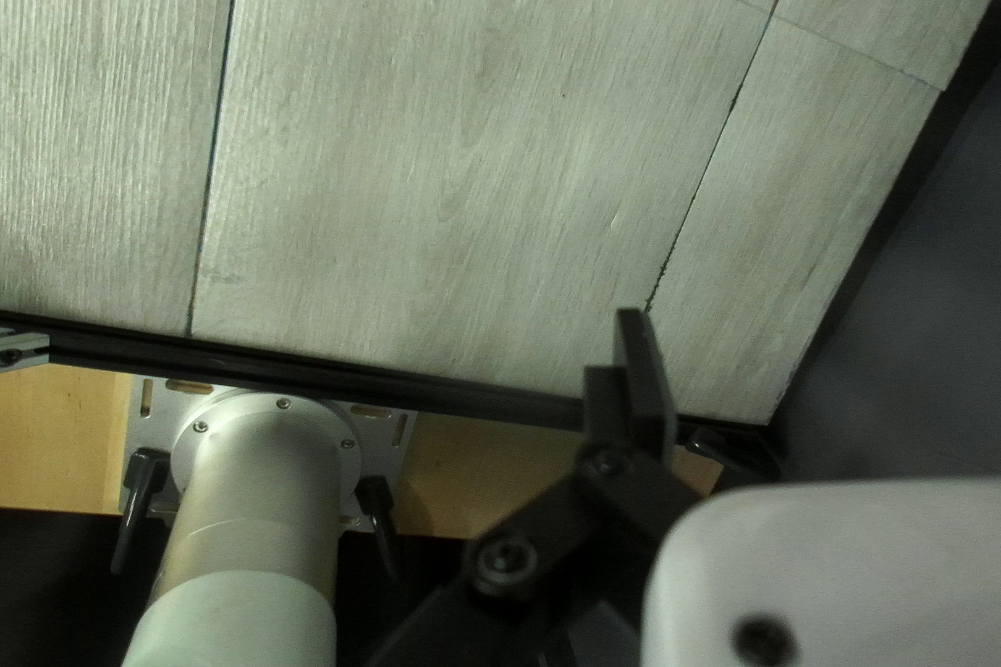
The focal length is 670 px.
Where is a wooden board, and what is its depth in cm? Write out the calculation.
Position in the image: (827, 119)
Endpoints: (692, 413), (856, 53)
Size in pixels = √((856 − 692)² + (413 − 53)²) = 396 px
Physical size ≈ 29.5 cm
Distance = focal length × physical size ÷ size in pixels = 670 × 29.5 ÷ 396 = 49.9 cm
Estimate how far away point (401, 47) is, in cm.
37.8
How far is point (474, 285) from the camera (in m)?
0.46
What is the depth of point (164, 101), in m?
0.36
